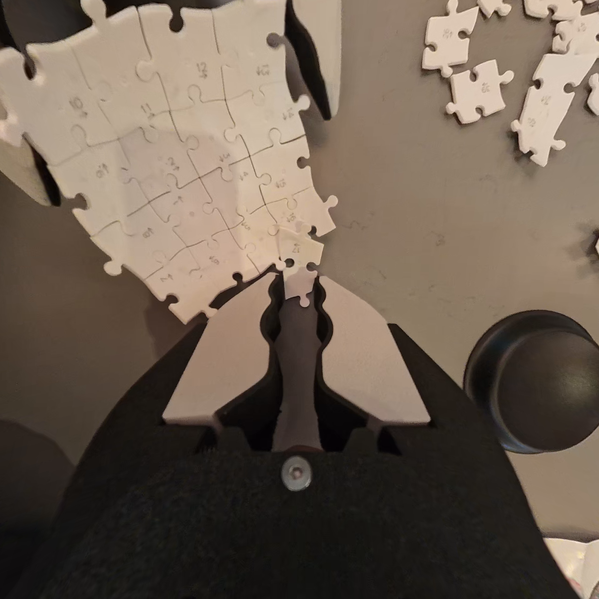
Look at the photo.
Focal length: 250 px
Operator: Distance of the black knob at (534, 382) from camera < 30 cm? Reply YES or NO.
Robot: YES
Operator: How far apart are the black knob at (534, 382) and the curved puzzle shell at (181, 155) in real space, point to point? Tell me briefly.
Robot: approx 21.8 cm
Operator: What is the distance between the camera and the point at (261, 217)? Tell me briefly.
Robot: Around 13.2 cm.
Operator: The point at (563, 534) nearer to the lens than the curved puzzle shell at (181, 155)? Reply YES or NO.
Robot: NO
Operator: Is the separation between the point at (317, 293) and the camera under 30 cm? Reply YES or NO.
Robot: YES
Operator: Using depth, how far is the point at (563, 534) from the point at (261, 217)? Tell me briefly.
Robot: 28.1 cm
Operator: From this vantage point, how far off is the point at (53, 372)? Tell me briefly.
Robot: It's about 14.0 cm away.
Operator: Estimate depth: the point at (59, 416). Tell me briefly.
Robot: Approximately 14.1 cm.
